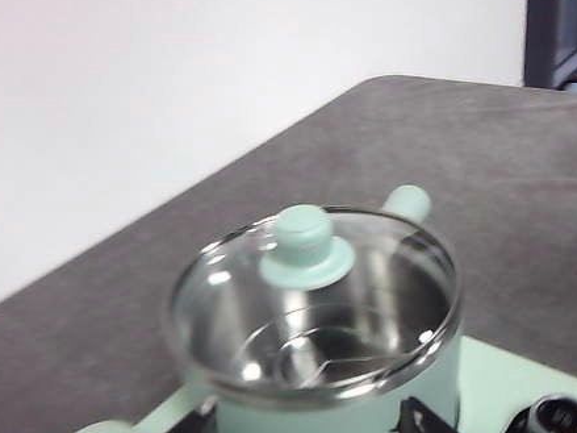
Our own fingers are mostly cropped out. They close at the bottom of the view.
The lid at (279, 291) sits 214mm from the gripper's fingertips.
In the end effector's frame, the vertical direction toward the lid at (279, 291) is down.
